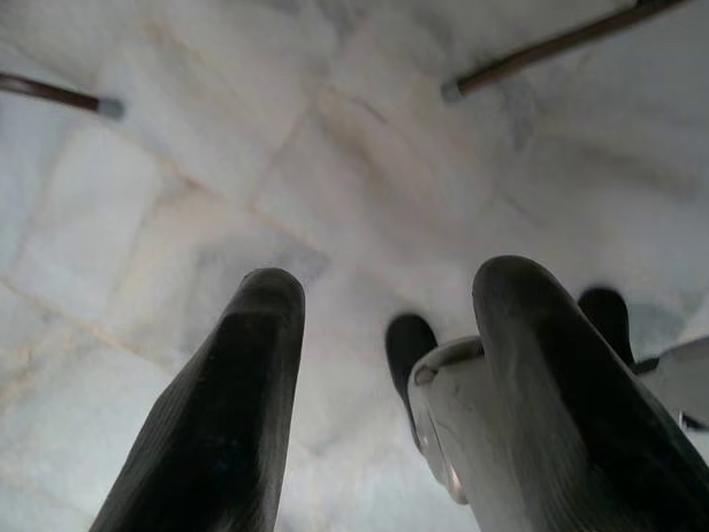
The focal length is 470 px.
In the real scene, the floor at <274, 141> and the spot at pixel <45, 194> are separated by 33.7 centimeters, point to point.
The distance from the spot at pixel <366, 396> to the spot at pixel <135, 61> is 57.5 centimeters.
The picture puts the spot at pixel <670, 428> at a depth of 6.2 centimeters.
